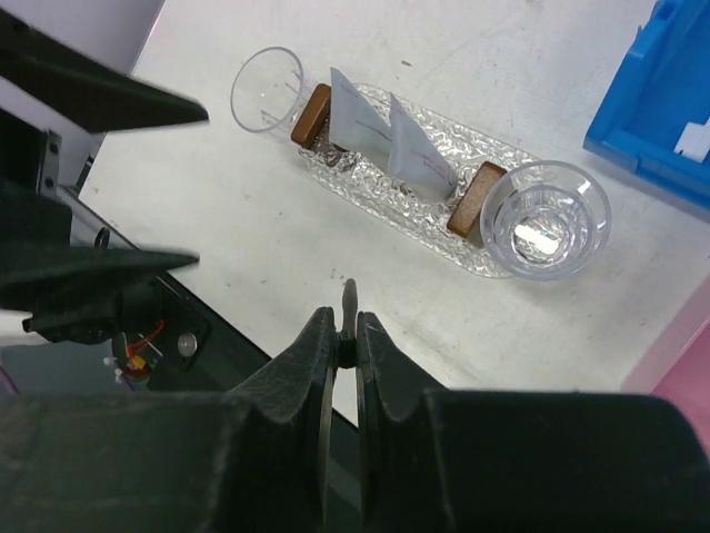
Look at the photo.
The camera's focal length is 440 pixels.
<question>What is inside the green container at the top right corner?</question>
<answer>That container is blue, not green; a small white object is in it.</answer>
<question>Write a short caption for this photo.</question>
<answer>Robot gripper above a cluttered white table</answer>
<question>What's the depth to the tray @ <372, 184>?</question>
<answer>45.3cm</answer>
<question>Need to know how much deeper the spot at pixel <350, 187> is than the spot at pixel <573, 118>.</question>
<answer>8.2cm</answer>
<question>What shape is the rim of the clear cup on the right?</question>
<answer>Its rim is round.</answer>
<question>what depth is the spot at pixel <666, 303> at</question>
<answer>34.2cm</answer>
